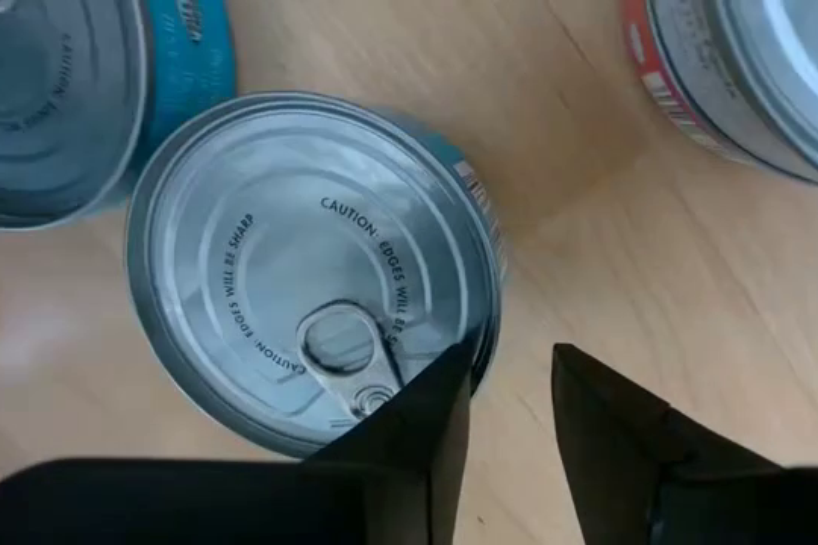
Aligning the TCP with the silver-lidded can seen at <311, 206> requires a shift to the left.
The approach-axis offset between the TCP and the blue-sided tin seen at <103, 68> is 0.011 m.
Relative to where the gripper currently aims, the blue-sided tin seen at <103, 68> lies 0.085 m to the left and 0.061 m up.
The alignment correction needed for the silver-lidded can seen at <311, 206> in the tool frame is 0.043 m to the left and 0.034 m up.
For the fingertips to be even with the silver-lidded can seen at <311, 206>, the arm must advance 0.006 m.
